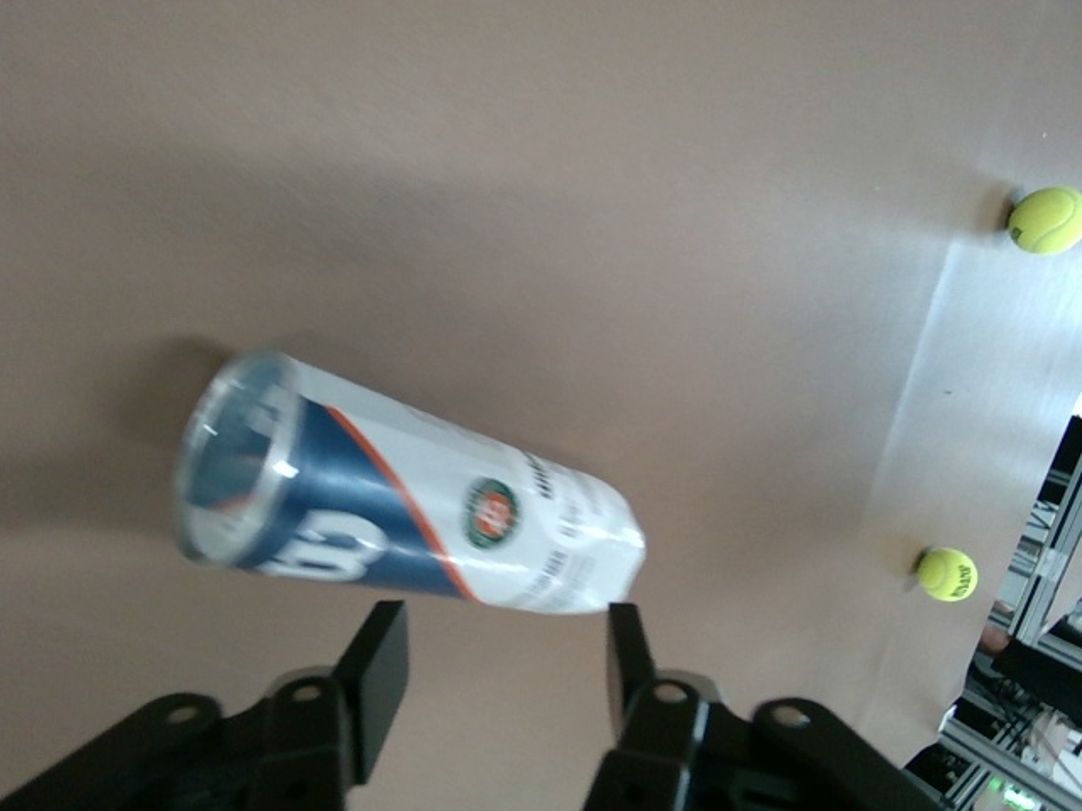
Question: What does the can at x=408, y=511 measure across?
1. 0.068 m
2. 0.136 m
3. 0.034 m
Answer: 1

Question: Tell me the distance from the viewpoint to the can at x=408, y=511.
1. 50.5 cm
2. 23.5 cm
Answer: 2

